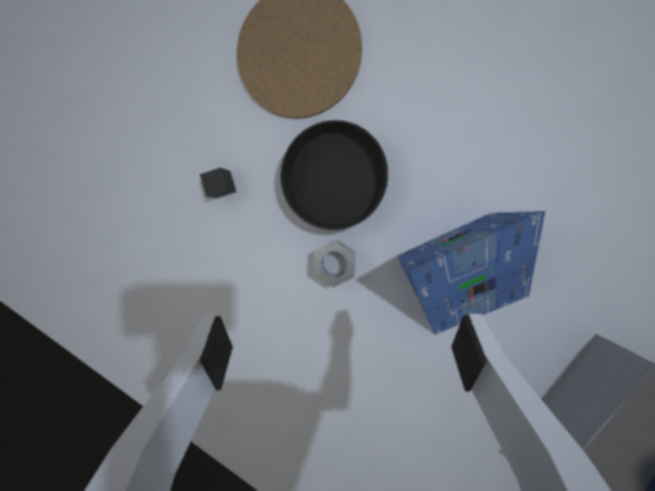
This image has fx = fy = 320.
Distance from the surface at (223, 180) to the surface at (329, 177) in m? 0.084
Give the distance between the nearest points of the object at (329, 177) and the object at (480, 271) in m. 0.039
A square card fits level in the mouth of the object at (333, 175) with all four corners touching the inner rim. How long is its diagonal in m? 0.078
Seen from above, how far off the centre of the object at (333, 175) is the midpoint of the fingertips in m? 0.080
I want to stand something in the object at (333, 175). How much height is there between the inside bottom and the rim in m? 0.018
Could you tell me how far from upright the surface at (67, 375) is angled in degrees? 0
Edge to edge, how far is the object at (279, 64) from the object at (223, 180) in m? 0.058
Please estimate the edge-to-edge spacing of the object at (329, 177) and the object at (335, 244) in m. 0.009
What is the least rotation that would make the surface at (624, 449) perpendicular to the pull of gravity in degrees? 0
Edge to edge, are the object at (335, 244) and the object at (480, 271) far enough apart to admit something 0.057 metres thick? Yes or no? No.
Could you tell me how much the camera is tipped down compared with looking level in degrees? 82
